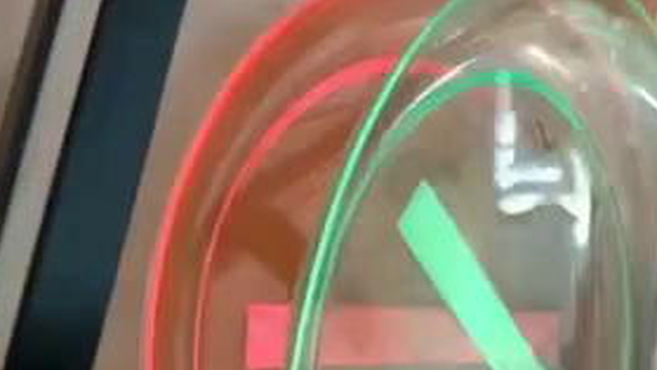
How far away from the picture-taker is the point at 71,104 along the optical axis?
92 millimetres

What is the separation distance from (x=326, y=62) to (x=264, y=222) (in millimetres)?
34

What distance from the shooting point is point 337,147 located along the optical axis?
159 mm

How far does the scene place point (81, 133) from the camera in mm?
91

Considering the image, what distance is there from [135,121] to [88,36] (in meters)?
0.012

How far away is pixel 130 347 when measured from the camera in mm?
128

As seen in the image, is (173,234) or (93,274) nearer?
(93,274)

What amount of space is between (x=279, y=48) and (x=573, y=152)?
78mm

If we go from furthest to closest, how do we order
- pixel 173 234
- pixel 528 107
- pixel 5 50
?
pixel 5 50, pixel 528 107, pixel 173 234

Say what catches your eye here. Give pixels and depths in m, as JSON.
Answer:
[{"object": "red plate", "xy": [206, 295], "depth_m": 0.138}]

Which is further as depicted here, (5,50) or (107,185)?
(5,50)

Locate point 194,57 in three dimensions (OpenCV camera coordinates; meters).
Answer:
(-0.025, -0.023, 0.142)

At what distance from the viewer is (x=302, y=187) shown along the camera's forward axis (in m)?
0.153

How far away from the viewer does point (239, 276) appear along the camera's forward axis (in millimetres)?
143

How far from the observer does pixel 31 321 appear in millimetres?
84

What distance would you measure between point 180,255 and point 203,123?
0.025 metres

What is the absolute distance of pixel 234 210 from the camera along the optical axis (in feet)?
0.472

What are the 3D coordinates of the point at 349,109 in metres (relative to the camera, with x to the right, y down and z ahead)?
(0.004, -0.015, 0.161)
